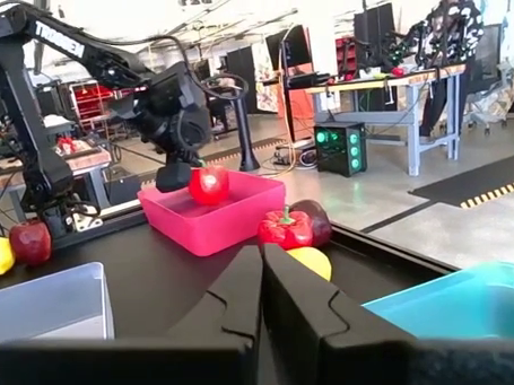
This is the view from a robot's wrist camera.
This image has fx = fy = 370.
Input: The yellow lemon located at column 321, row 261 is how far from the camera in cm?
Output: 39.8 cm
Input: Compute the left/right, up/down and forward/back components of the move to the teal basket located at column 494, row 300, in the hand frame. Answer in cm.
Output: 20.9 cm to the right; 12.0 cm down; 15.0 cm forward
Input: For alignment with the dark red apple located at column 307, row 204, what lateral step should the arm take in cm?
Output: 11.2 cm to the right
Input: I need to know whether the red bell pepper located at column 285, row 226 is less than 20 cm from the hand's fingertips.
Output: no
Input: What's the sideways correction so the jaws line up with the yellow lemon located at column 321, row 261 in cm?
Output: 10.0 cm to the right
